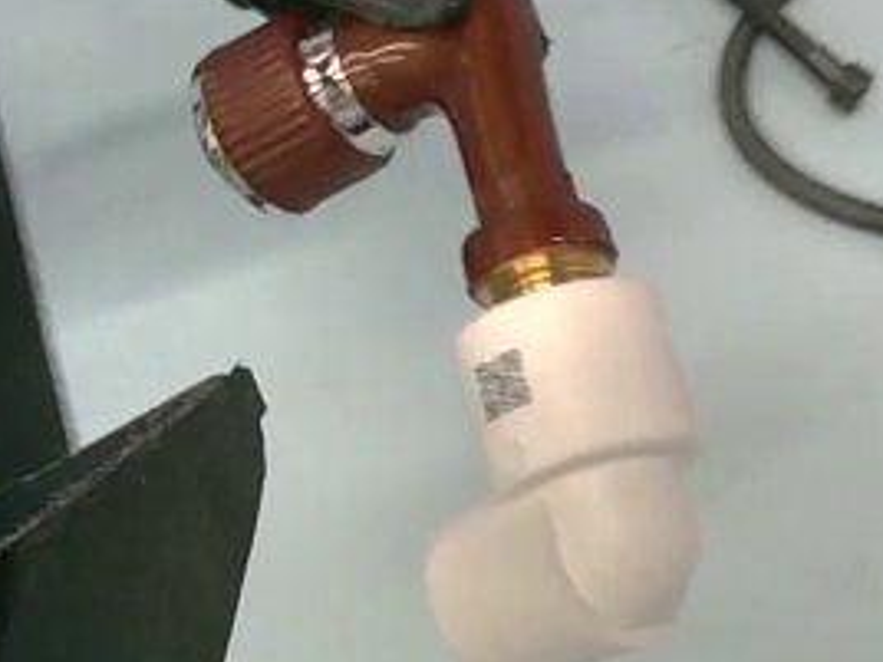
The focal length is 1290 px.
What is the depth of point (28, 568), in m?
0.091
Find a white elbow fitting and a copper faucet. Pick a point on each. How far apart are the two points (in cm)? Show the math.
White elbow fitting: pixel (558, 578), depth ≈ 20.2 cm
Copper faucet: pixel (308, 100), depth ≈ 25.0 cm
Offset across the image ≈ 9.5 cm
Depth offset = 25.0 - 20.2 = 4.8 cm
Straight-line distance = √(offset across the image² + depth offset²) = √(9.5² + 4.8²) = 10.6 cm
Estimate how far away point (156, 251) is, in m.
0.543
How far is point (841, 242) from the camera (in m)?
0.568
